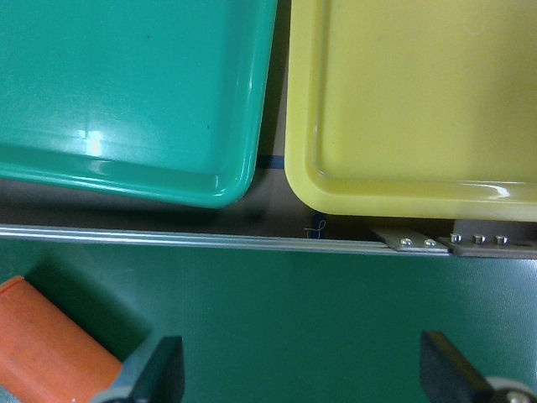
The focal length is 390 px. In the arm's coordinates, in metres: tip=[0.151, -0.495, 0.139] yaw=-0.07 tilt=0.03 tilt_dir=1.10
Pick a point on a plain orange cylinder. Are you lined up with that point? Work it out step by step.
Plain orange cylinder: at (53, 363)
Spot straight below the gripper: (289, 288)
Error right in the picture ~ -0.134 m
Error up in the picture ~ -0.035 m
Picture right, in the arm's axes = (cos(yaw), sin(yaw)) = (cos(-0.07), sin(-0.07)) = (0.998, -0.070)
Picture up, in the arm's axes = (-sin(yaw), cos(yaw)) = (0.070, 0.998)
Move = error right * picture right + error up * picture up = -0.134 * (0.998, -0.070) + (-0.035) * (0.070, 0.998) = (-0.136, -0.026) m
Goal = tip + move = (0.151, -0.495) + (-0.136, -0.026) = (0.015, -0.521) m
Distance to move = sqrt((-0.136)**2 + (-0.026)**2) = 0.138 m
Lined up (within 0.02 m)? 0.138 >= 0.02, so no
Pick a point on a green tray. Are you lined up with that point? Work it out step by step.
Green tray: at (131, 98)
Spot straight below the gripper: (289, 288)
Error right in the picture ~ -0.108 m
Error up in the picture ~ 0.123 m
Picture right, in the arm's axes = (cos(yaw), sin(yaw)) = (cos(-0.07), sin(-0.07)) = (0.998, -0.070)
Picture up, in the arm's axes = (-sin(yaw), cos(yaw)) = (0.070, 0.998)
Move = error right * picture right + error up * picture up = -0.108 * (0.998, -0.070) + 0.123 * (0.070, 0.998) = (-0.099, 0.130) m
Goal = tip + move = (0.151, -0.495) + (-0.099, 0.130) = (0.052, -0.365) m
Distance to move = sqrt((-0.099)**2 + 0.130**2) = 0.163 m
Lined up (within 0.02 m)? 0.163 >= 0.02, so no
